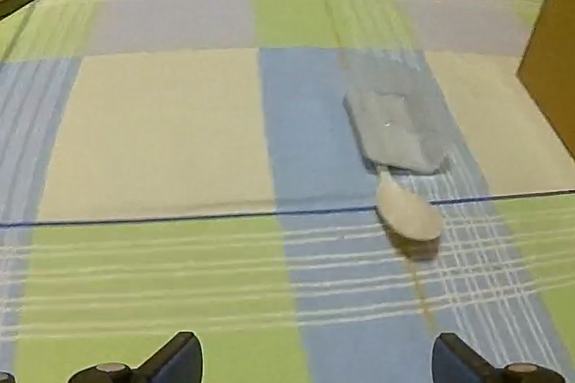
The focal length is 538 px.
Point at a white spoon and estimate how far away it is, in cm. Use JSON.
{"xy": [409, 212], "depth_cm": 32.4}
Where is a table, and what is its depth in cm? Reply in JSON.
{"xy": [158, 137], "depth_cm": 34.2}
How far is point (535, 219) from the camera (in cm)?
34.0
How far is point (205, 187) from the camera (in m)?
0.319
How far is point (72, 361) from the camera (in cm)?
23.5
